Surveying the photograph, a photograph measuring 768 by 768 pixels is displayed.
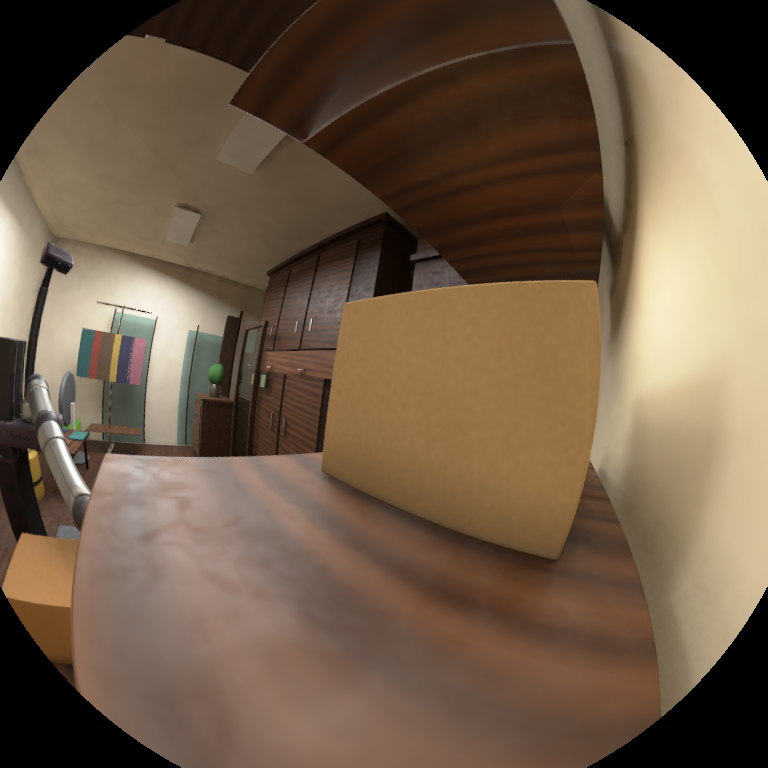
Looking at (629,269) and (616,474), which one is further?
(616,474)

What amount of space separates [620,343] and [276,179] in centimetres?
228.2

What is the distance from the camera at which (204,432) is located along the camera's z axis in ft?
9.13

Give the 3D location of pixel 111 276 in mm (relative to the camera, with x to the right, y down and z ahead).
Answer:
(-3983, -1571, 2073)

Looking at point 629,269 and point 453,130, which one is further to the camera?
point 629,269

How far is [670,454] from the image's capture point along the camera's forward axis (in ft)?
0.33

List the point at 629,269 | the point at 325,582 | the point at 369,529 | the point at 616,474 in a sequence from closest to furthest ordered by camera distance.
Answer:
the point at 325,582 < the point at 369,529 < the point at 629,269 < the point at 616,474

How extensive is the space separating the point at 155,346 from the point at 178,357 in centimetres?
43.6

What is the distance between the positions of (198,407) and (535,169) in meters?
3.79

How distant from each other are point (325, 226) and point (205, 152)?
1371 millimetres

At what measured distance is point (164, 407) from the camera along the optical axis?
9.962 feet

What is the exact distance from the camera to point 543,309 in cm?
10.9

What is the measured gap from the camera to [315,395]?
1.87 metres

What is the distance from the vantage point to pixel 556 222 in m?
0.25

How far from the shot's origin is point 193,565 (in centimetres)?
6.0

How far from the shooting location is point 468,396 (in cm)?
13.2

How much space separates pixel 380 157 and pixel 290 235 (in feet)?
8.94

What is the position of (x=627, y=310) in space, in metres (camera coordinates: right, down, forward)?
(0.347, -0.105, 0.247)

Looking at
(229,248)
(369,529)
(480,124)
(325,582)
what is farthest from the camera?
(229,248)

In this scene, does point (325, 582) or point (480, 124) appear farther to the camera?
point (480, 124)

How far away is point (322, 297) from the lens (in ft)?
7.05

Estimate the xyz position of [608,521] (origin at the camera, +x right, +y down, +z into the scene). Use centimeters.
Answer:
(16.2, 9.9, 12.0)

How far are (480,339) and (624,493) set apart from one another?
268 mm
